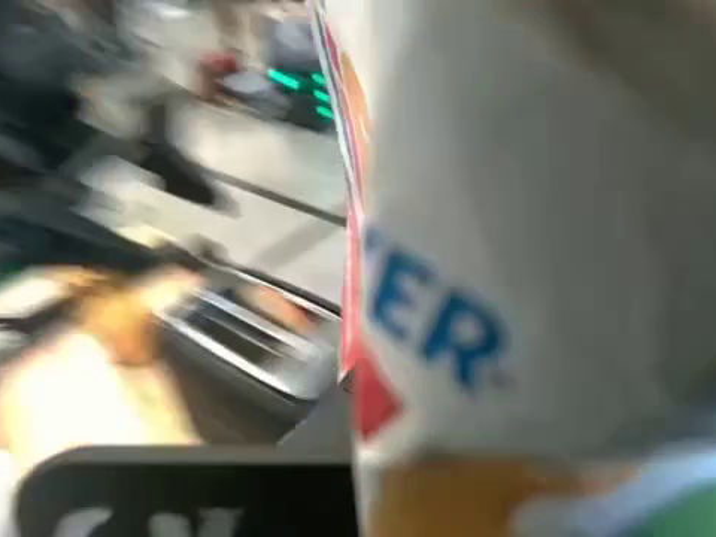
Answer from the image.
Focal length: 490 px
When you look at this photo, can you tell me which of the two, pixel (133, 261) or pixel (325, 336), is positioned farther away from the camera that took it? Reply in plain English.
Of the two, pixel (133, 261) and pixel (325, 336), the farther is pixel (325, 336).

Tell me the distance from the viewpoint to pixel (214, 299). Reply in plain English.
As far as I can tell, pixel (214, 299) is 20.1 inches from the camera.

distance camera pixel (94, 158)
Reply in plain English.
Relative to the camera, pixel (94, 158) sits at a depth of 11.8 inches.

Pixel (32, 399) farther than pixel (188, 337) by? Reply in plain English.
Relative to the camera, pixel (32, 399) is deeper than pixel (188, 337) by 7.8 inches.

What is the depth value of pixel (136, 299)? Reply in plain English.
From where the picture was taken, pixel (136, 299) is about 26.2 inches away.

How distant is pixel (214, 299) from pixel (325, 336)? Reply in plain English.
The real-world distance between pixel (325, 336) and pixel (214, 299) is approximately 5.6 inches.

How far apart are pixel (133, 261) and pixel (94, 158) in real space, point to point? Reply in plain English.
The distance of pixel (133, 261) from pixel (94, 158) is about 2.9 inches.

